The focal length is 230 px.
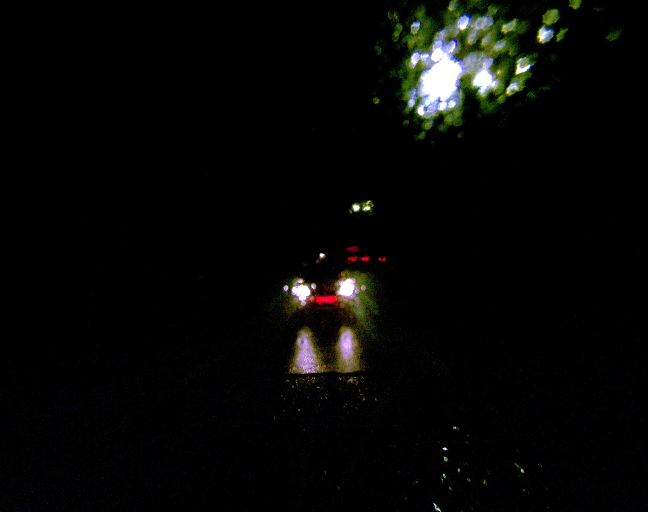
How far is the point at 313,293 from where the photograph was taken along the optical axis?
6029 millimetres

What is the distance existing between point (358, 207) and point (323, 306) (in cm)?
3677

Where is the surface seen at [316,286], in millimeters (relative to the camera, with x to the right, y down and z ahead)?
(-252, 779, 6326)

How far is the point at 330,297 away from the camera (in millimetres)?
5890

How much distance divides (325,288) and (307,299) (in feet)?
1.97

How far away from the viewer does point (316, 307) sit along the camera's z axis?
19.1ft

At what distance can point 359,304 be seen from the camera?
7.92 meters

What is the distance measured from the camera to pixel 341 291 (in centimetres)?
619

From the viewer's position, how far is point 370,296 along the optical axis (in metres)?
9.28

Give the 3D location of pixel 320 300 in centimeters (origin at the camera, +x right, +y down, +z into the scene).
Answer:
(-11, 107, 584)

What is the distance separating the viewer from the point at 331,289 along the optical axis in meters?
6.04

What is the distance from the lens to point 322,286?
19.7ft

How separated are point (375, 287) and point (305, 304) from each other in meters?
6.34

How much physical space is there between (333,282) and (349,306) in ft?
2.57

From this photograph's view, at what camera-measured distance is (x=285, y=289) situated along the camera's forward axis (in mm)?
12211

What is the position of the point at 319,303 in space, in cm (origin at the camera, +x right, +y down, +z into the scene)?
(-14, 116, 587)
